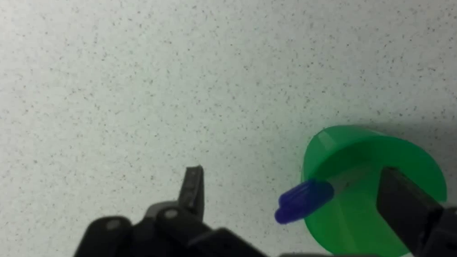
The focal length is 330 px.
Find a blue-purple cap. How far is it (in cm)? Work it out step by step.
Position in the image: (305, 200)
Edge pixels: (294, 187), (310, 213)
Apparent size = √((310 − 294)² + (213 − 187)²) = 31 px
Actual size ≈ 1.5 cm
Depth = focal length × actual size / apparent size = 330 × 1.5 / 31 = 16.0 cm
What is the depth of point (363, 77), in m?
0.24
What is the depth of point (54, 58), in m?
0.26
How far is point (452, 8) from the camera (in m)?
0.23
